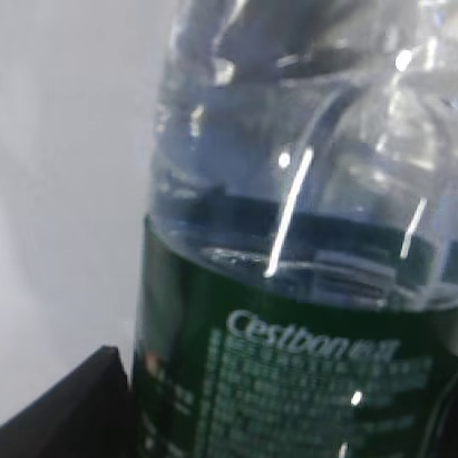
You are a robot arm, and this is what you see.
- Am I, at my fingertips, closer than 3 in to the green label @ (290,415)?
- Yes
